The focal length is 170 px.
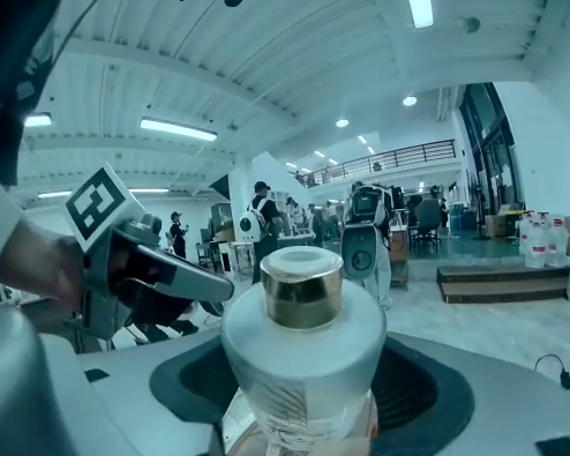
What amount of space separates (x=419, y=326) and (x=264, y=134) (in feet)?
12.82

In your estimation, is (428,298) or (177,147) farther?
(177,147)

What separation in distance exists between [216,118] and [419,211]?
3.53 meters

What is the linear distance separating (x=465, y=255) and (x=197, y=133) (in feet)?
14.08

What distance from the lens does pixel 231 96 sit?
79.81 inches

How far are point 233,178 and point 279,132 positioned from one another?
1794mm

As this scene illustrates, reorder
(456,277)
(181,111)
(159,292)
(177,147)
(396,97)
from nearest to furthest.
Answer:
(159,292) < (456,277) < (396,97) < (181,111) < (177,147)

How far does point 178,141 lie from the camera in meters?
3.12

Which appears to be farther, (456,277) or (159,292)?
(456,277)

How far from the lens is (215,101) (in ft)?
7.41

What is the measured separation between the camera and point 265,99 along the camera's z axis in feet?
7.80

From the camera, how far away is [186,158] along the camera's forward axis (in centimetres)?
386.7

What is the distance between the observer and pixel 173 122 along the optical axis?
7.172 ft

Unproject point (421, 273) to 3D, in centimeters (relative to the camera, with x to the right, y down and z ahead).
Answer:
(181.0, 57.1, 185.5)

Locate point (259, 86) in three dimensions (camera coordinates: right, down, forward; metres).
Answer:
(-0.397, -1.962, 2.101)

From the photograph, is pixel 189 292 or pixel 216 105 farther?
pixel 216 105

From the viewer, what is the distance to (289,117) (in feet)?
9.19

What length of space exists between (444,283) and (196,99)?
156.86 inches

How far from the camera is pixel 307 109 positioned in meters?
2.72

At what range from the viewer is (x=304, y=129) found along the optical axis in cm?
303.6

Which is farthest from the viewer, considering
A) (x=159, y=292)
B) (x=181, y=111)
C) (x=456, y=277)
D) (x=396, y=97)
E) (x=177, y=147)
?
(x=177, y=147)

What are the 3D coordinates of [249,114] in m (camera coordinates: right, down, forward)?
(-0.619, -1.905, 2.719)

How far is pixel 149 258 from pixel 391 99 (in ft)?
10.58
